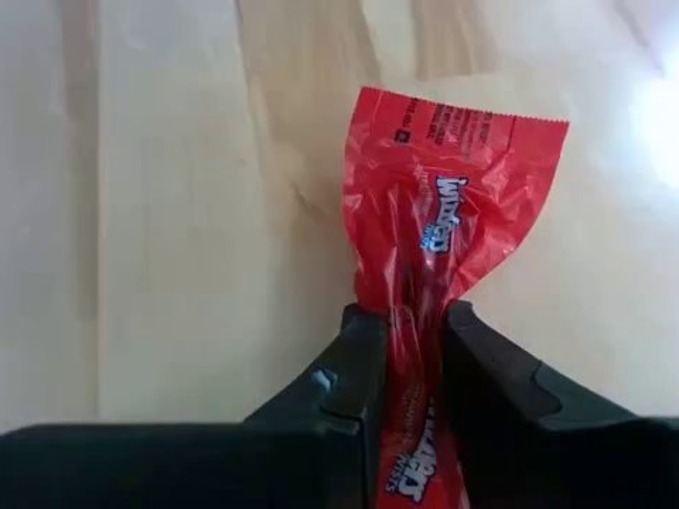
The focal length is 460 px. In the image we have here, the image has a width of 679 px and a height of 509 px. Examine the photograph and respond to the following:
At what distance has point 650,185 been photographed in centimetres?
13.5

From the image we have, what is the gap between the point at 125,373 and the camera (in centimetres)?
11.1

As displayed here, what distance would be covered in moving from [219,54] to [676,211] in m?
0.153

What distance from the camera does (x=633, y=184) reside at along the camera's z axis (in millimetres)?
135

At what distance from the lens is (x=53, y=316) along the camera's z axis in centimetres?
11.7

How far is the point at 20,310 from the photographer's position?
0.118 metres

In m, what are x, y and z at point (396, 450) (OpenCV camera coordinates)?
(0.011, 0.038, 0.090)

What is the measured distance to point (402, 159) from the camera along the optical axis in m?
0.109

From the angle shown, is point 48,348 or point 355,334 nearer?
point 355,334

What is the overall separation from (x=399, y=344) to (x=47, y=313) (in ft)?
0.284

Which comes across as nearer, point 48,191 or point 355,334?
point 355,334

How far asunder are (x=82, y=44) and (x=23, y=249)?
0.074 meters

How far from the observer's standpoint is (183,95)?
14.7cm

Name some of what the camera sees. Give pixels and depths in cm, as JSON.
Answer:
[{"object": "red candy", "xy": [429, 242], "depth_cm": 10.2}]

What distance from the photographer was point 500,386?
67 mm

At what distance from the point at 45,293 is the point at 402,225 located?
0.090m

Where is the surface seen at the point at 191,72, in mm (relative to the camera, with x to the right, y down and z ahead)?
(-47, -58, 151)

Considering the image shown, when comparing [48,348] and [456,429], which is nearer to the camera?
[456,429]
